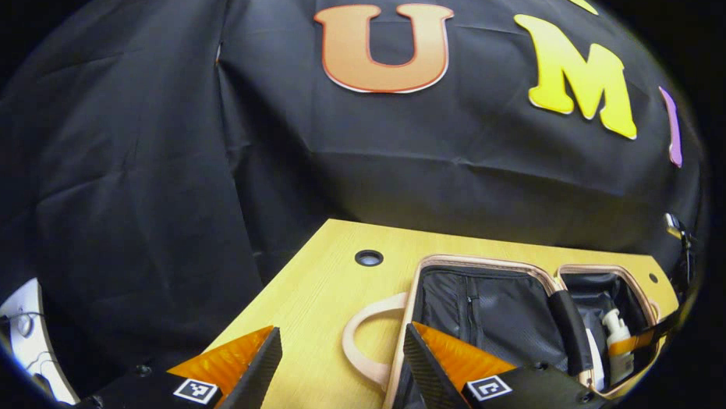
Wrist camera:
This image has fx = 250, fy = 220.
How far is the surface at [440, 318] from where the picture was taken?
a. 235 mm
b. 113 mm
a.
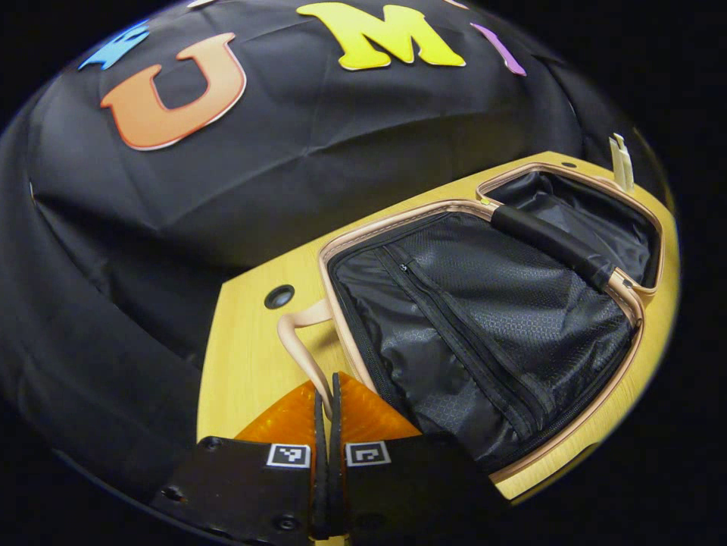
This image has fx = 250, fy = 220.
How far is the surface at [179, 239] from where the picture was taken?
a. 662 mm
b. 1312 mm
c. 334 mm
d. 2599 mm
c.
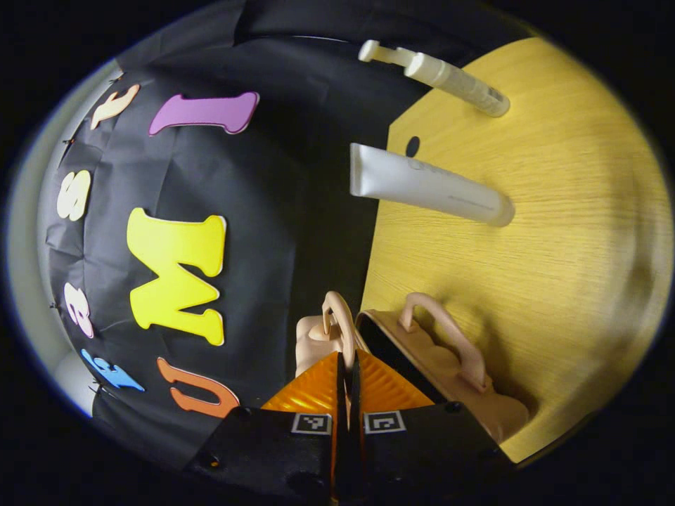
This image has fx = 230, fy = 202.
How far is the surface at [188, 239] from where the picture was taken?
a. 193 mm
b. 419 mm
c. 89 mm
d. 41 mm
b.
